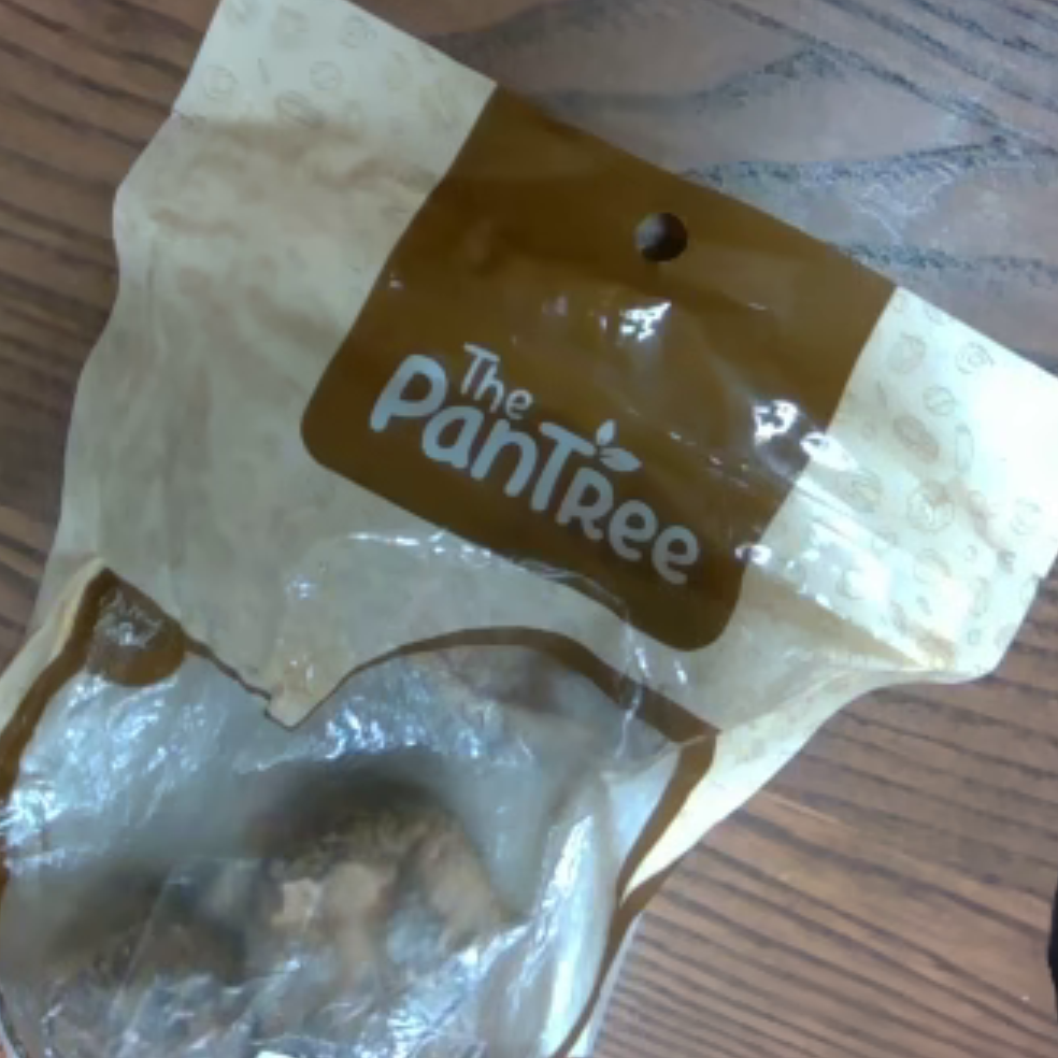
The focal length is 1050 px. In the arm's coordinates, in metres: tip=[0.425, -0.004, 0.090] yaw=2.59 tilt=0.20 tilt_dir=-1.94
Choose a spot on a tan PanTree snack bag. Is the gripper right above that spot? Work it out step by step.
Tan PanTree snack bag: pixel (559, 488)
Spot straight below the gripper: (502, 622)
Offset right in the image ≈ 0.008 m
Offset up in the image ≈ 0.021 m
Image right, in the arm's axes = (cos(yaw), sin(yaw)) = (cos(2.59), sin(2.59)) = (-0.852, 0.524)
Image up, in the arm's axes = (-sin(yaw), cos(yaw)) = (-0.524, -0.852)
Move = offset right × image right + offset up × image up = 0.008 × (-0.852, 0.524) + 0.021 × (-0.524, -0.852) = (-0.018, -0.014) m
Target = tip + move = (0.425, -0.004) + (-0.018, -0.014) = (0.407, -0.018) m
Length of the move = √((-0.018)² + (-0.014)²) = 0.023 m
Lined up (within 0.02 m)? 0.023 ≥ 0.02, so no
